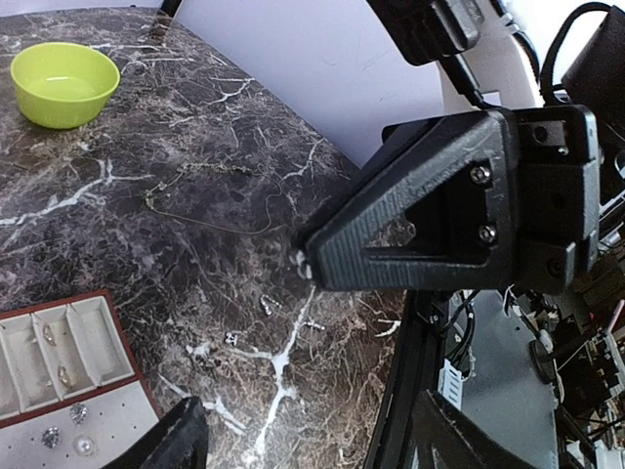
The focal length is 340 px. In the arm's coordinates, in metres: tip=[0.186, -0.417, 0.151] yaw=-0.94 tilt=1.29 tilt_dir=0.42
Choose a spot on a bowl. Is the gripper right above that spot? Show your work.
Bowl: pixel (65, 82)
Going straight down, the gripper lands at: (183, 452)
Offset right in the image ≈ -0.229 m
Offset up in the image ≈ 0.277 m
Image right, in the arm's axes = (cos(yaw), sin(yaw)) = (cos(-0.94), sin(-0.94)) = (0.590, -0.808)
Image up, in the arm's axes = (-sin(yaw), cos(yaw)) = (0.808, 0.590)
Move = offset right × image right + offset up × image up = -0.229 × (0.590, -0.808) + 0.277 × (0.808, 0.590) = (0.089, 0.348) m
New position = tip + move = (0.186, -0.417) + (0.089, 0.348) = (0.275, -0.069) m
Distance to move = √(0.089² + 0.348²) = 0.359 m
Lined up (within 0.02 m)? 0.359 ≥ 0.02, so no
